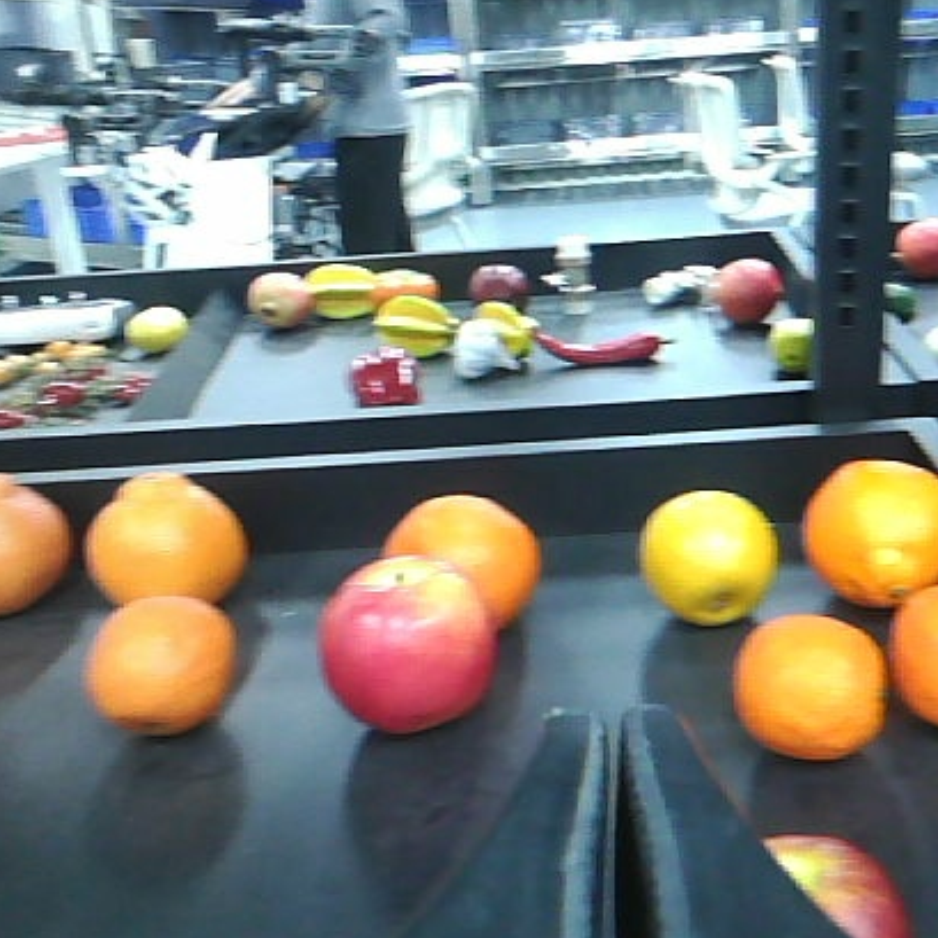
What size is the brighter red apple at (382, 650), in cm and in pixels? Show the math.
True size: about 9.1 cm
Edges: (323, 670), (489, 615)
Apparent size = sqrt((489 - 323)^2 + (670 - 615)^2) = 175 px
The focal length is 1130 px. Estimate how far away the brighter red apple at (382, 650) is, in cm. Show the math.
Depth = focal length * true size / apparent size = 1130 * 9.1 / 175 = 58.8 cm
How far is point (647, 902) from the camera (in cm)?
8.8
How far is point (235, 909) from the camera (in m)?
0.51
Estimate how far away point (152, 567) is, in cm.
73.9
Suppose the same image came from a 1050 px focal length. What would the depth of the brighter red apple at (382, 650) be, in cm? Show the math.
Depth = focal length * true size / apparent size = 1050 * 9.1 / 175 = 54.6 cm
